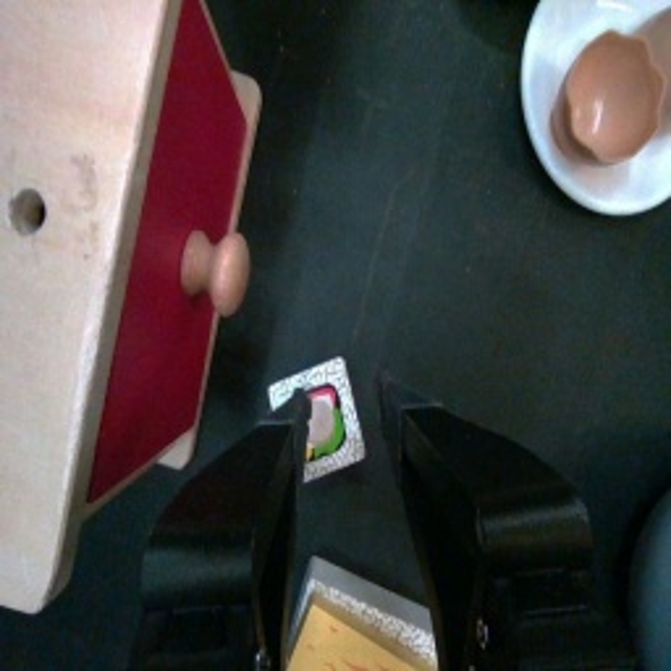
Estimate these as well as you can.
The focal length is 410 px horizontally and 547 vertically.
Pixel (575, 564) sits 7.2 centimeters from the camera.
Pixel (287, 218) lies at roughly 24.1 centimeters from the camera.
Along the camera's viewing axis, pixel (504, 328) is 24.1 centimeters out.
Seen from the camera, pixel (114, 617) lies at a depth of 25.0 centimeters.
